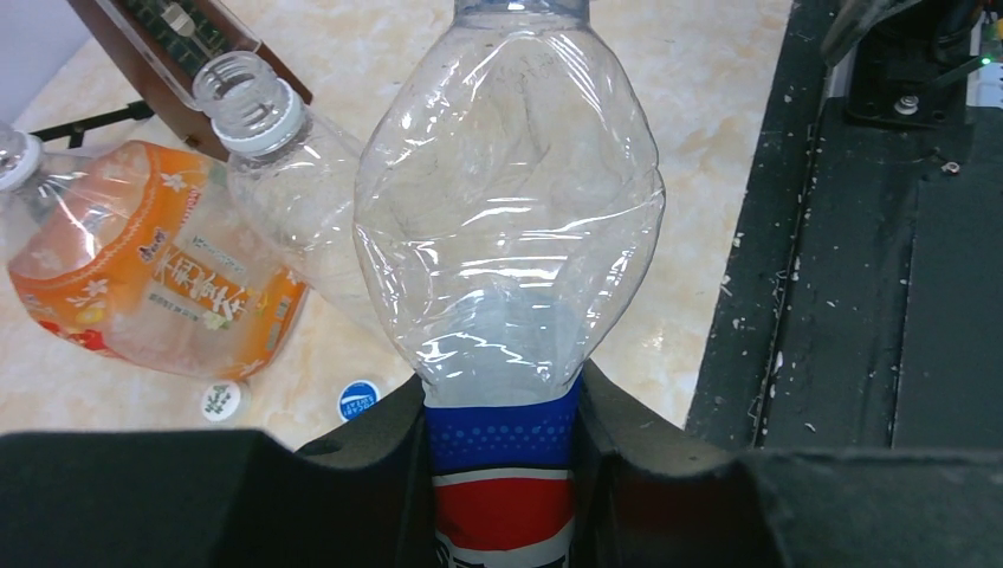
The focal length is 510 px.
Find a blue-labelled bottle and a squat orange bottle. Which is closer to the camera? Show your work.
Blue-labelled bottle: at (509, 237), depth ≈ 9.2 cm
Squat orange bottle: at (154, 284), depth ≈ 25.8 cm
Compare the depths: 9.2 < 25.8
Closer: blue-labelled bottle
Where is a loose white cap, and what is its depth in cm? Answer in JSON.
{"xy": [220, 400], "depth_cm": 34.2}
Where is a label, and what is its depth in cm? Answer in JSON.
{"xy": [503, 438], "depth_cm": 8.8}
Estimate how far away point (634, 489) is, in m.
0.063
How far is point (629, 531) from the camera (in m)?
0.066
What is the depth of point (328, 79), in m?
0.472
